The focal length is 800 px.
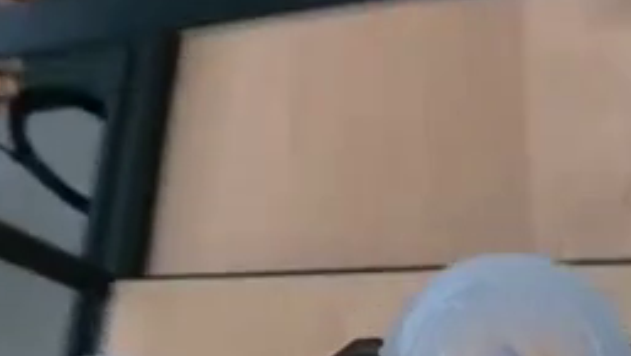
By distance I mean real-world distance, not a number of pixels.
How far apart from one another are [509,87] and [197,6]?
0.661 feet

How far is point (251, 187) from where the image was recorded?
1.089 feet

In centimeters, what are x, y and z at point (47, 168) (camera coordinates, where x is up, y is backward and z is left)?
(1.1, -129.5, 40.4)

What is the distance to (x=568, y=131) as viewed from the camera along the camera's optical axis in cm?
28.0

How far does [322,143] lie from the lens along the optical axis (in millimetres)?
326

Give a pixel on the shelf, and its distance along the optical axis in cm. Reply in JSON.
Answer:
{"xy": [273, 315], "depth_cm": 24.9}

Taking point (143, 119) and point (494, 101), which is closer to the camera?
point (494, 101)

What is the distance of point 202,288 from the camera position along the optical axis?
0.27 metres

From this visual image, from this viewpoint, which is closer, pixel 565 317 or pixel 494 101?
pixel 565 317

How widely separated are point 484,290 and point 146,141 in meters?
0.27

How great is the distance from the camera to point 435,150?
11.86 inches

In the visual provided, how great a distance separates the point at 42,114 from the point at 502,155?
4.106ft

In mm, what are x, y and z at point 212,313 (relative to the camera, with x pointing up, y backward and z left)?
(-44, -260, 32)

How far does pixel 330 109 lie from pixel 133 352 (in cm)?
12.5

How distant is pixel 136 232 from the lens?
0.34 metres

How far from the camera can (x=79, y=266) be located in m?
0.27

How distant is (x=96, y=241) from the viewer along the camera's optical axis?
32.8cm

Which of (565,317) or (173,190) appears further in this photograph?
(173,190)
